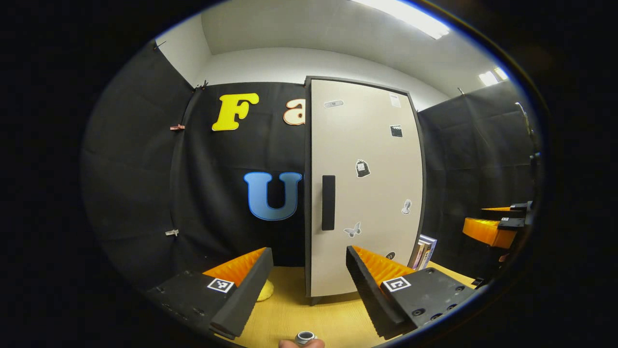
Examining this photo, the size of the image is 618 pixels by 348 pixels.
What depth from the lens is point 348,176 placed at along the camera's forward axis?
389 mm

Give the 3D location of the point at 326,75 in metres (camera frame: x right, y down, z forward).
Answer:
(0.157, -0.939, 1.009)

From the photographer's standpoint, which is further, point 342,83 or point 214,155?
point 214,155

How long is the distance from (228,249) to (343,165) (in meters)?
0.902

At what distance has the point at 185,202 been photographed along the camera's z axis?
28.07 inches

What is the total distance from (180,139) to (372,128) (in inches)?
41.31

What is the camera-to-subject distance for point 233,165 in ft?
2.689

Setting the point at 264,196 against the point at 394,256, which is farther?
the point at 264,196

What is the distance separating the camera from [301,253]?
2.764ft

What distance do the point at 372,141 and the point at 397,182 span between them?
151mm

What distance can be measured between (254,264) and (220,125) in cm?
97.7

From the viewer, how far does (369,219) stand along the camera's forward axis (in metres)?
0.387

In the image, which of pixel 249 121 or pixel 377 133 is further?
pixel 249 121

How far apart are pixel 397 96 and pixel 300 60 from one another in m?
1.088

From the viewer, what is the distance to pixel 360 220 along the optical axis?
38.7 cm

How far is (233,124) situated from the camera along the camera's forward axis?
843mm

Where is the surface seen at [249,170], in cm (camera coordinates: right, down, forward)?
(-32.4, -3.3, 83.5)

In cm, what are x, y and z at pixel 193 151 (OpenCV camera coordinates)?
(-69.5, -17.3, 74.8)

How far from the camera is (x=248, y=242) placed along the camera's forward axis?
0.808 meters

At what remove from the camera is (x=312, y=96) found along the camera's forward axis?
41.3cm

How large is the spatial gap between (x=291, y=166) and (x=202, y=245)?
0.834 meters
